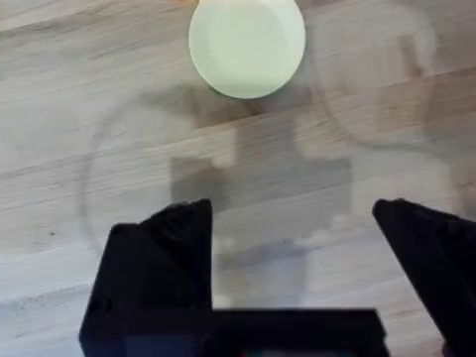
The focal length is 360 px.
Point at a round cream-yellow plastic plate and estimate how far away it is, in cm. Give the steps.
Position in the image: (246, 41)
Edge pixels: (190, 49), (303, 49)
Size in pixels = 303 - 190 = 113 px
True size ≈ 11.2 cm
Distance = focal length × true size / size in pixels = 360 × 11.2 / 113 = 35.7 cm
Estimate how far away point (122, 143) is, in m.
0.377
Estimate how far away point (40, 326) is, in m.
0.406
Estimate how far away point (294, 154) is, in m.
0.379
